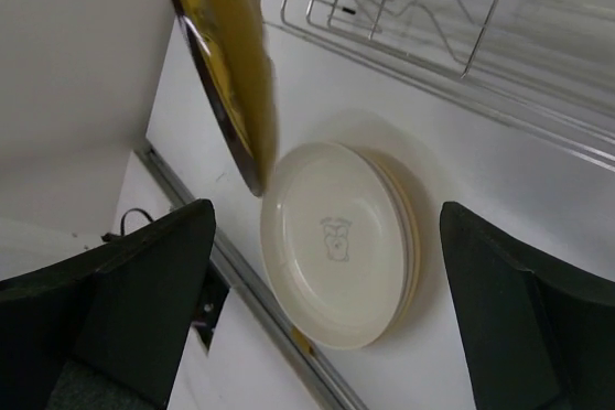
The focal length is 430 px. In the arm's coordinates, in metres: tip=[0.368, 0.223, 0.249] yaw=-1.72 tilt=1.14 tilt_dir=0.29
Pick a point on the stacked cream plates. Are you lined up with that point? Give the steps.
Stacked cream plates: at (338, 245)
Going straight down, the gripper lands at: (550, 202)
Gap right in the image: about -0.198 m
Gap up in the image: about -0.045 m
Image right, in the arm's axes = (cos(yaw), sin(yaw)) = (cos(-1.72), sin(-1.72)) = (-0.149, -0.989)
Image up, in the arm's axes = (-sin(yaw), cos(yaw)) = (0.989, -0.149)
Move = gap right * image right + gap up * image up = -0.198 * (-0.149, -0.989) + (-0.045) * (0.989, -0.149) = (-0.015, 0.203) m
Goal = tip + move = (0.368, 0.223) + (-0.015, 0.203) = (0.353, 0.426) m
Length of the move = sqrt((-0.015)^2 + 0.203^2) = 0.204 m
Lined up (within 0.02 m)? 0.204 >= 0.02, so no
